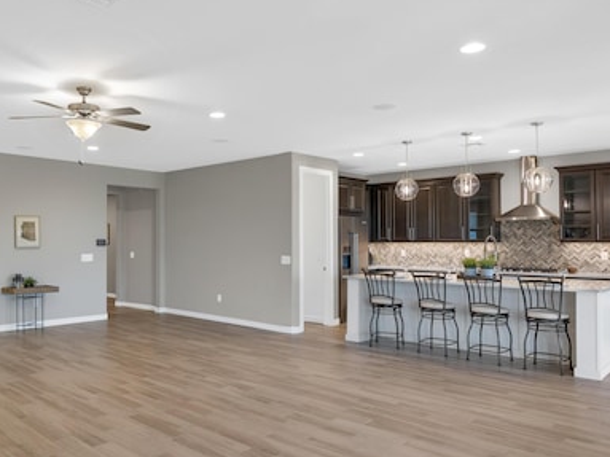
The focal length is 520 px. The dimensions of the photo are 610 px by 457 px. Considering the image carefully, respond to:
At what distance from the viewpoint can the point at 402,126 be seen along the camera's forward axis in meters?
6.59

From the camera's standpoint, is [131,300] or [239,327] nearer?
[239,327]

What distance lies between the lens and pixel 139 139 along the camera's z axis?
6817mm

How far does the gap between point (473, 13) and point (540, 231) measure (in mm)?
6599

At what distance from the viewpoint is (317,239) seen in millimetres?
9066

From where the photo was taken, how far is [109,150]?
7.63 meters

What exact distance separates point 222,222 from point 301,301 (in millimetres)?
2063

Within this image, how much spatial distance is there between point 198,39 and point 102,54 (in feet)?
2.55

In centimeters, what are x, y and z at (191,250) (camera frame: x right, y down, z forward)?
(-213, 42, 953)

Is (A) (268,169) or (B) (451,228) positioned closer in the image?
(A) (268,169)

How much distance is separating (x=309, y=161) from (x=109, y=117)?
163 inches

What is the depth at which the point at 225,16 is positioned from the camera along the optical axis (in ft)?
10.6

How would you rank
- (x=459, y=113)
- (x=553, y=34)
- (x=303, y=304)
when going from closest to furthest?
1. (x=553, y=34)
2. (x=459, y=113)
3. (x=303, y=304)

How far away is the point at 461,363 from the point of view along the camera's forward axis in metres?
6.28

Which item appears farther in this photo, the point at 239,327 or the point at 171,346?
the point at 239,327

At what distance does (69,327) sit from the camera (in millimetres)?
8024

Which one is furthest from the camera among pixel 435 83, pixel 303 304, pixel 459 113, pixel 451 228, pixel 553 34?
pixel 451 228

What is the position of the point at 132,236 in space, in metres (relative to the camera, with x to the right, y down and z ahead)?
(-3.73, 0.17, 10.85)

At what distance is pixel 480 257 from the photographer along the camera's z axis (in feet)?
31.7

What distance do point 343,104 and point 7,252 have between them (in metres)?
5.73

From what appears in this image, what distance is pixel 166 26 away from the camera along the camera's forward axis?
3.30m

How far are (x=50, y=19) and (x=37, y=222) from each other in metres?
5.80

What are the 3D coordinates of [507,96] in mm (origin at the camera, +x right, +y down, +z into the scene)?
(1896, -1261, 5377)
